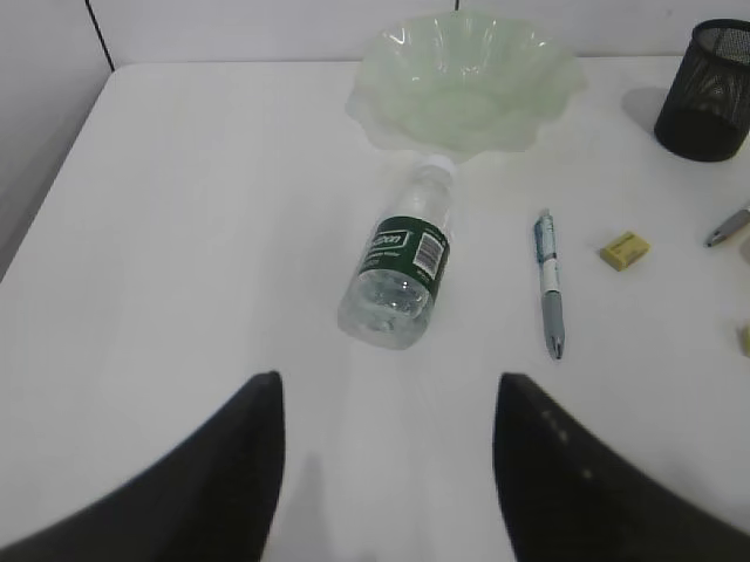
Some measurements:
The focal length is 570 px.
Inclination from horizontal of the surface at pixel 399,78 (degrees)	44
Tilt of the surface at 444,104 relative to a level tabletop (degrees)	1
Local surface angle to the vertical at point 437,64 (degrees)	43
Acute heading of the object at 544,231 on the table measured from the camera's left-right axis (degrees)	84
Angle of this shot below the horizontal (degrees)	50
